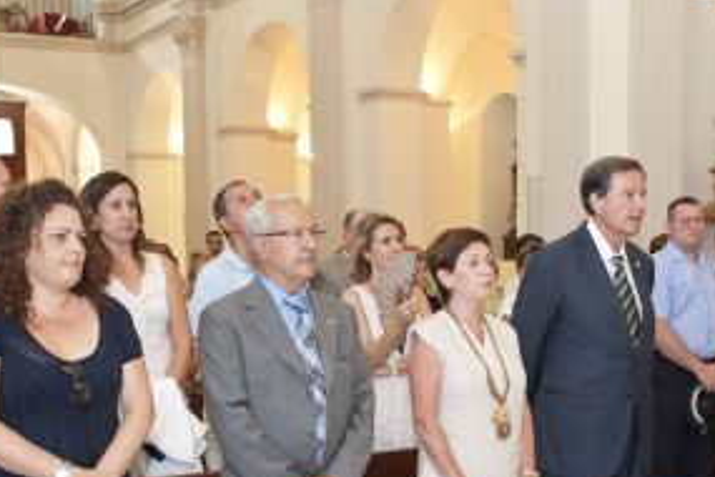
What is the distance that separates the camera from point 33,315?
2.81m

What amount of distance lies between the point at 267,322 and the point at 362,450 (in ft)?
1.46

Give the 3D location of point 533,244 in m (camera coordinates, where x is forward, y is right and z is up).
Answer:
(7.73, 1.16, -0.04)

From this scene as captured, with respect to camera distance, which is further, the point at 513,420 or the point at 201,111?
the point at 201,111

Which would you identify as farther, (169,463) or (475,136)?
(475,136)

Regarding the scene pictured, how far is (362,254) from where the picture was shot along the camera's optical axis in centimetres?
506

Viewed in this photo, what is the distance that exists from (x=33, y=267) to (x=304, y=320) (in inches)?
29.0

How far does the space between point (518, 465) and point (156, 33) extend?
16470 mm

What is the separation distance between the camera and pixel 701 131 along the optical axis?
9840 millimetres

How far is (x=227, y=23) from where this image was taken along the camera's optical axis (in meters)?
16.6

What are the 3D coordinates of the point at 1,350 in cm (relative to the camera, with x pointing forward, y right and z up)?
(275, -83, -26)

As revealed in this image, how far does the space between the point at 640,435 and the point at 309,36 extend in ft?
34.6

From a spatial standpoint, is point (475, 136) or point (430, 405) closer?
point (430, 405)

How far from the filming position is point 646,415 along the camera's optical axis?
372cm

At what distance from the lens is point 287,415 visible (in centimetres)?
308

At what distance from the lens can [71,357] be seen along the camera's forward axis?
2825 mm

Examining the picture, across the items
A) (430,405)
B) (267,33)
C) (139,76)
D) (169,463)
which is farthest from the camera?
(139,76)

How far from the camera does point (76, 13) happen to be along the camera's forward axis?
969 inches

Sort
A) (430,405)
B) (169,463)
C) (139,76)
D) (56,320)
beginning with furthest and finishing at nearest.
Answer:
(139,76) > (169,463) > (430,405) > (56,320)

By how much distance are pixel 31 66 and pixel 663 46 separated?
13.6m

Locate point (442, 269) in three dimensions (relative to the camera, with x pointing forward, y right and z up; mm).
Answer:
(3606, 263, -98)

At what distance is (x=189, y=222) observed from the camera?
686 inches

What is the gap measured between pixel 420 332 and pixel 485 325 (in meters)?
0.24
